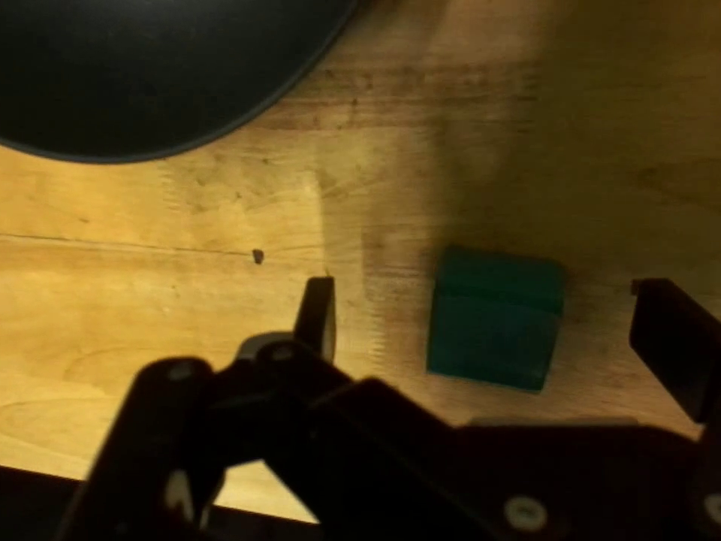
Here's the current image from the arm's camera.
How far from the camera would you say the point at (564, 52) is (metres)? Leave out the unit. 0.166
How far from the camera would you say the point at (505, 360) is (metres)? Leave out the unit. 0.186
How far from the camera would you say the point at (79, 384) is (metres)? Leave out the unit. 0.288
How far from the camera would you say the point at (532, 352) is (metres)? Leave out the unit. 0.181
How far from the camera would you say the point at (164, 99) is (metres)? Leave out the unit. 0.170
